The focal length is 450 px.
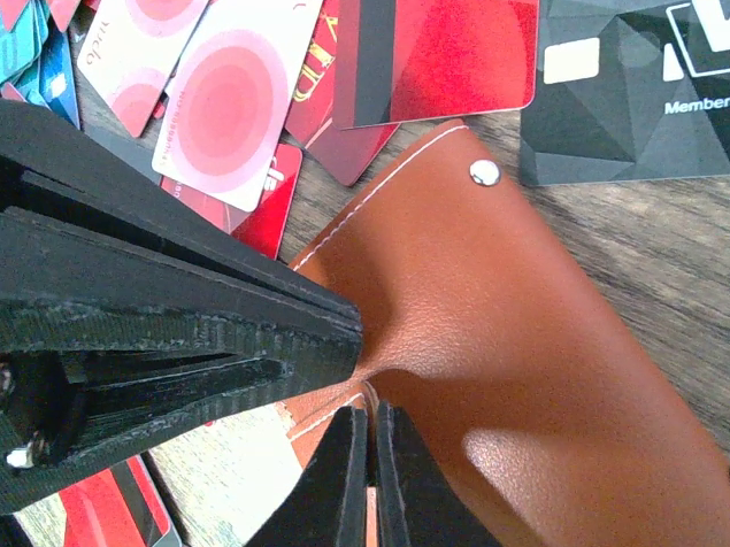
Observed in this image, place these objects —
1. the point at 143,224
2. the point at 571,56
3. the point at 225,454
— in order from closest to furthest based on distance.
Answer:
1. the point at 143,224
2. the point at 571,56
3. the point at 225,454

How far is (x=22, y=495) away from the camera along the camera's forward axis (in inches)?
3.43

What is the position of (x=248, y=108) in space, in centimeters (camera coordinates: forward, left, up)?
(14.2, 3.7, 5.2)

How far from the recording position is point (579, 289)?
0.087 metres

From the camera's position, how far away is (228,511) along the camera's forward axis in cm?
14.5

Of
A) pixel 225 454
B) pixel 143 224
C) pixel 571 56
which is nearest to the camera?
pixel 143 224

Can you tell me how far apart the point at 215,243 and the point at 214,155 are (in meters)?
0.075

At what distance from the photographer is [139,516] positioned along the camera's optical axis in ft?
0.527

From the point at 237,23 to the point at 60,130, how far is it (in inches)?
3.43

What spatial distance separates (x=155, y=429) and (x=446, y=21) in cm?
11.6

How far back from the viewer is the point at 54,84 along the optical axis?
20.4 centimetres

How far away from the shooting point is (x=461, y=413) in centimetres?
9.1

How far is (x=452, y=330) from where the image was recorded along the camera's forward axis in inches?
3.68

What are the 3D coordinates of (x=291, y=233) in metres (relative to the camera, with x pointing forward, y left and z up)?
(0.135, 0.022, 0.012)

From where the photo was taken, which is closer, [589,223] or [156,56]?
[589,223]

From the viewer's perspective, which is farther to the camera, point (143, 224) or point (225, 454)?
point (225, 454)

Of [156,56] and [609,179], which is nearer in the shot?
[609,179]

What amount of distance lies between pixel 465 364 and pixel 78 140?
0.085 meters

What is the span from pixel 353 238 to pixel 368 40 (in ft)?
0.190

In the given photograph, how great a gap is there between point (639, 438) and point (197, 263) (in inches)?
3.34

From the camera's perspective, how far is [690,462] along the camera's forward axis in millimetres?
75

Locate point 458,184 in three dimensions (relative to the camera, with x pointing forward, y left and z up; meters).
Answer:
(0.096, -0.020, 0.019)

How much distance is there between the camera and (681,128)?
8.9 centimetres
